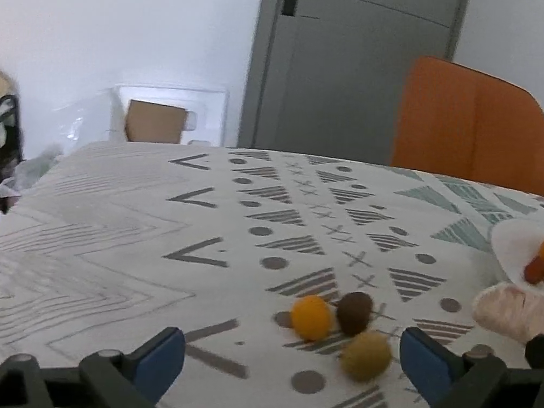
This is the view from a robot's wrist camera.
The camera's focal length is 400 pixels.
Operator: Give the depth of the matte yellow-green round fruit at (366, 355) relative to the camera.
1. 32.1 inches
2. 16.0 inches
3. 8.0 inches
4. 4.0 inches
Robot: 3.
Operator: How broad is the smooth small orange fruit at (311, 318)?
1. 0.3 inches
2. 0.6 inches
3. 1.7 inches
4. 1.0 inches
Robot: 4.
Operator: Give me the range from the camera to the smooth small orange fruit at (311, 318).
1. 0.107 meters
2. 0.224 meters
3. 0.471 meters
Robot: 2.
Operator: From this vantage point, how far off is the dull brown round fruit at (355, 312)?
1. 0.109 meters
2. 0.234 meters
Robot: 2.
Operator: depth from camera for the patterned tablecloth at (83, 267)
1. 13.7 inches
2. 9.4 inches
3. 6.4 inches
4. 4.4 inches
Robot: 2.
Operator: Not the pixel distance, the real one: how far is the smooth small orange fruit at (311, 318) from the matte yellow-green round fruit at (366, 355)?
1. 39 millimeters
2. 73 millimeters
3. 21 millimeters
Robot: 1.
